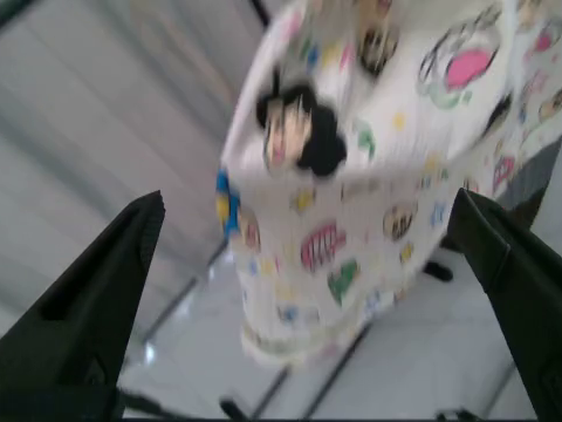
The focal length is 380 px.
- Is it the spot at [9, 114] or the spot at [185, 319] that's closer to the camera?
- The spot at [9, 114] is nearer.
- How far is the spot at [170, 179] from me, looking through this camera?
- Looks like 4.8 feet.
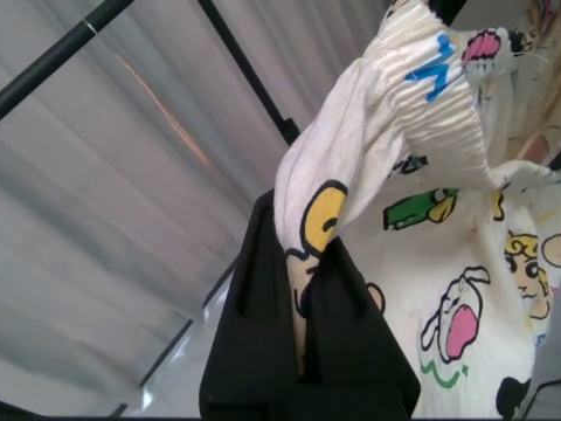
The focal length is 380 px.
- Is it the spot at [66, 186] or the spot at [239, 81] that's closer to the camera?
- The spot at [66, 186] is nearer.
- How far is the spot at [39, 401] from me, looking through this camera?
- Looks like 4.1 feet.
